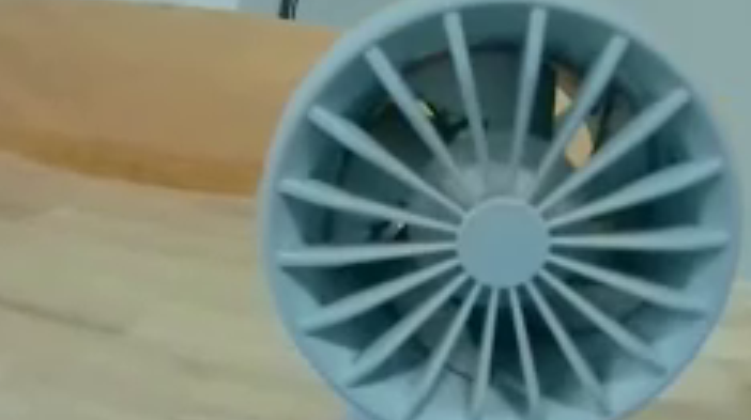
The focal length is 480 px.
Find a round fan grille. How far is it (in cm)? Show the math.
Location: (495, 213)
Edge pixels: (331, 385), (660, 56)
Size in the image = sqrt((660 - 331)^2 + (385 - 56)^2) = 465 px
True size: about 6.8 cm
Depth = focal length * true size / size in the image = 480 * 6.8 / 465 = 7.0 cm
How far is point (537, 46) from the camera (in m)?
0.065
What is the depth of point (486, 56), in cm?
7.0
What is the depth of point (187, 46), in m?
0.651
